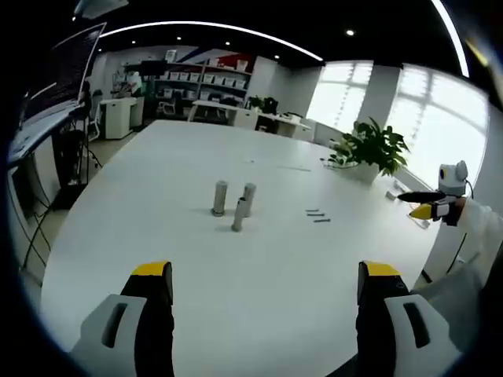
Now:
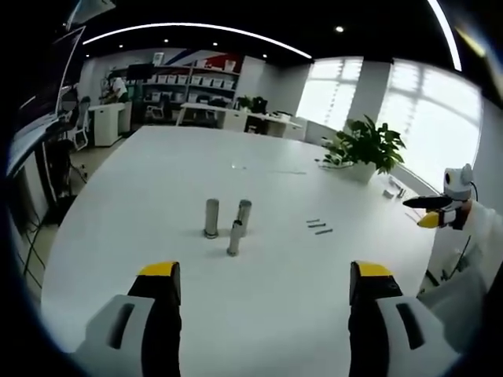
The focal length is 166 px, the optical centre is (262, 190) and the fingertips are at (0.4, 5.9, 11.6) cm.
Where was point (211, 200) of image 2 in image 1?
[219, 183]
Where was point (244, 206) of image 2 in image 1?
[249, 188]
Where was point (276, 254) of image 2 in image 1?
[276, 234]
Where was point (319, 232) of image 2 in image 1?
[317, 221]
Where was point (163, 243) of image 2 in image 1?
[172, 223]
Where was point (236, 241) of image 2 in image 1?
[240, 219]
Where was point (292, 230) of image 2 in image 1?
[293, 216]
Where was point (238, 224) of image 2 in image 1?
[243, 200]
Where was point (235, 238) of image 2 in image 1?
[239, 217]
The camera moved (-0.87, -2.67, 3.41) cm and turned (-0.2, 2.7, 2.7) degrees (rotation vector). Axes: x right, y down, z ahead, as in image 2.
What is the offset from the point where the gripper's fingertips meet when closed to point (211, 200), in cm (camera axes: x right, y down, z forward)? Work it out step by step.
Match in image 1: (219, 183)
Lens distortion: too large to triangulate
Estimated depth ≈ 23.8 cm
Right of the camera ≈ -7.6 cm
Down from the camera ≈ 1.5 cm
From the fingertips = (right, down, depth) − fingertips = (-7.6, 1.5, 23.8) − (0.4, 5.9, 11.6) = (-8.0, -4.4, 12.2) cm
Would closing now pinch that exact spot? no
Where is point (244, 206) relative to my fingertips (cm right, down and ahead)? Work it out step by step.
Match in image 1: (249, 188)
Lens distortion: small
Without the rotation = (249, 188) rotated by (0.2, -2.7, -2.7) degrees = (241, 188)
Disparity in y = 188 − 206 = -18 px
Pixels from centre = 188 − 190 = -2 px
Depth = (focal length × move down − pixels from centre × move ahead) ÷ disparity = (166 × (-2.67) − (-2) × 3.41) ÷ (-18) = (-443.22 − (-6.82)) ÷ (-18) = -436.4 ÷ (-18) = 24.2 cm
Right of the camera = (x − centre x) × depth ÷ focal length = (244 − 262) × 24.2 ÷ 166 = -2.6 cm
Down from the camera = (y − centre y) × depth ÷ focal length = (206 − 190) × 24.2 ÷ 166 = 2.3 cm
From the fingertips = (right, down, depth) − fingertips = (-2.6, 2.3, 24.2) − (0.4, 5.9, 11.6) = (-3.0, -3.6, 12.6) cm
Would closing now pinch that exact spot? no
